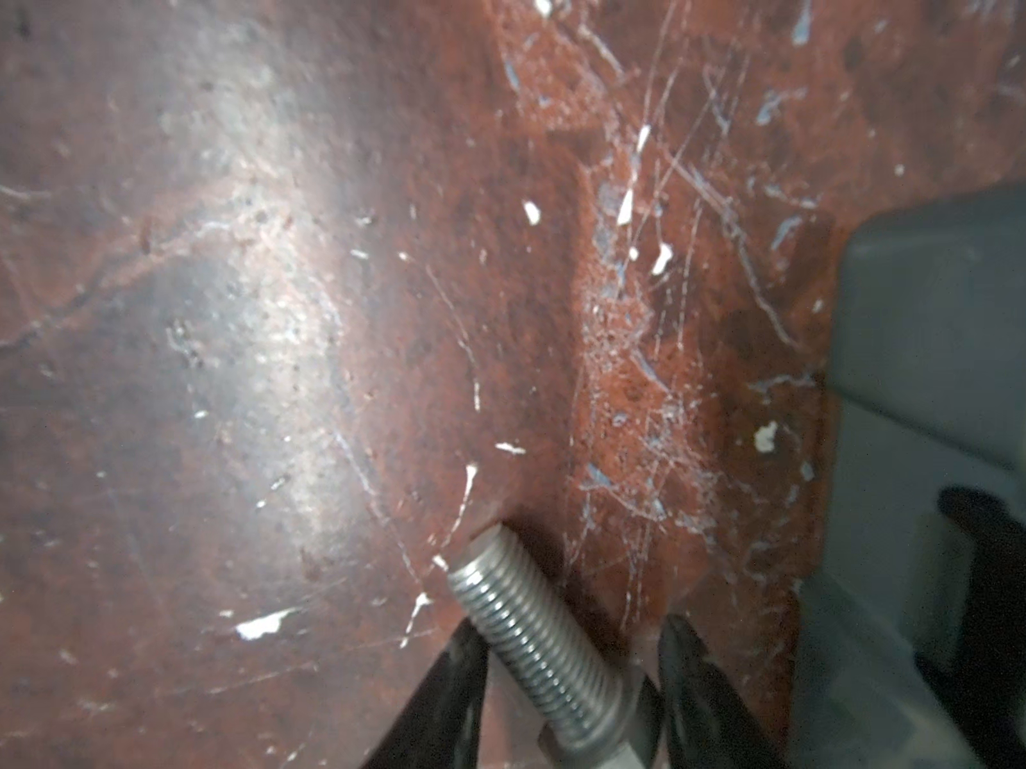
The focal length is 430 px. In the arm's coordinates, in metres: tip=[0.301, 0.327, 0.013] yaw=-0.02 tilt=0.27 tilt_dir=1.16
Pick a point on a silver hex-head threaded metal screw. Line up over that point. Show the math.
Silver hex-head threaded metal screw: pixel (599, 703)
Where the gripper would land: (563, 635)
Gap right in the image: about 0.006 m
Gap up in the image: about -0.006 m
Image right, in the arm's axes = (cos(yaw), sin(yaw)) = (cos(-0.02), sin(-0.02)) = (1.000, -0.020)
Image up, in the arm's axes = (-sin(yaw), cos(yaw)) = (0.020, 1.000)
Move = gap right * image right + gap up * image up = 0.006 * (1.000, -0.020) + (-0.006) * (0.020, 1.000) = (0.006, -0.006) m
Goal = tip + move = (0.301, 0.327) + (0.006, -0.006) = (0.307, 0.321) m
Length of the move = sqrt(0.006^2 + (-0.006)^2) = 0.008 m
Lined up before moving (within 0.02 m)? 0.008 < 0.02, so yes
